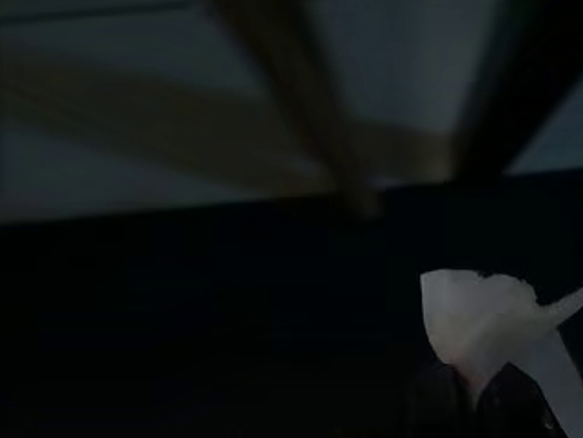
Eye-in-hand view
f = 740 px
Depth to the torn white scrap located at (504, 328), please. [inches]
4.2 inches.

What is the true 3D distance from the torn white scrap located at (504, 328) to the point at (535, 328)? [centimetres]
1.0 centimetres.

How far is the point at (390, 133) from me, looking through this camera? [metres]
0.676 metres.

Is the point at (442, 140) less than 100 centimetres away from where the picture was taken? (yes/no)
Yes.

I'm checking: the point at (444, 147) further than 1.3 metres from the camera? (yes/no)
No.

